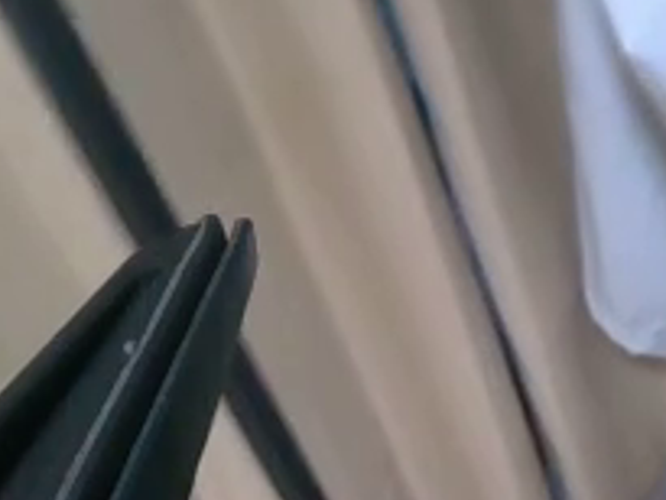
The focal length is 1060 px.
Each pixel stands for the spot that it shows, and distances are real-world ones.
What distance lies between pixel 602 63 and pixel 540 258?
0.183 m

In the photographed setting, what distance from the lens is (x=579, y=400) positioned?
2.929 ft

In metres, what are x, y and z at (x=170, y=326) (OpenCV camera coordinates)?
(-0.023, 0.011, 0.159)

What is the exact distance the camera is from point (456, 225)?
0.823 meters

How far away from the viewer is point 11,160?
2.572 feet

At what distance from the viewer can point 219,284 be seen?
0.175 meters

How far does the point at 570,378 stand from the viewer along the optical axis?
0.875 meters

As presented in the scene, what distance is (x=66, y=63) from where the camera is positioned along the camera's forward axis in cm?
46.5

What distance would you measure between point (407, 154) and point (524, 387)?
10.04 inches

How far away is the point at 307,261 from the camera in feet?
2.786

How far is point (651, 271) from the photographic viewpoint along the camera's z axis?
0.764 meters

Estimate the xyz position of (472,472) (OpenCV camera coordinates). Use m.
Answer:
(0.132, 0.214, 0.992)

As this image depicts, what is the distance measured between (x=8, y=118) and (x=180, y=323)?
642mm

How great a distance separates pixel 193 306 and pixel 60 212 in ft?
2.178

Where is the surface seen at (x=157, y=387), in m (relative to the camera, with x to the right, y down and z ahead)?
(-0.023, 0.019, 0.152)

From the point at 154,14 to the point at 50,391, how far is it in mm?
612

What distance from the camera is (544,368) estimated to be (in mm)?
867
